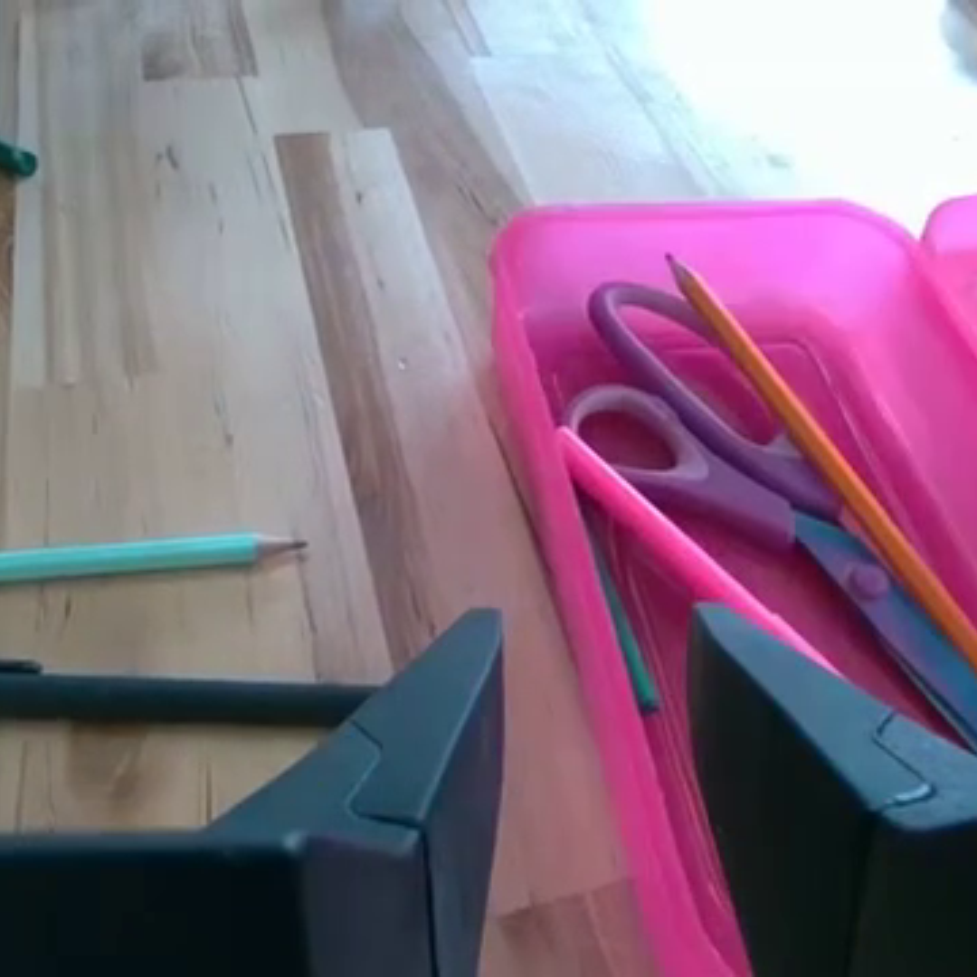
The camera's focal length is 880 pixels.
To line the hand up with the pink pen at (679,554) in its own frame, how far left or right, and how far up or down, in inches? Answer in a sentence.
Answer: The alignment correction needed for the pink pen at (679,554) in the gripper's own frame is 1.3 in to the right and 1.5 in down.
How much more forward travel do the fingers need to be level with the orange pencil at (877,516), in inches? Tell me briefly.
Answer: Roughly 5.0 in ahead of the tips.
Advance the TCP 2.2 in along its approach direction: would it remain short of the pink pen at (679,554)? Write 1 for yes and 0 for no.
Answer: 1
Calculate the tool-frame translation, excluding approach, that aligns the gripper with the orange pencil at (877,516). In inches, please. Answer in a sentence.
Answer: Move the gripper 3.6 in to the right and 1.4 in down.
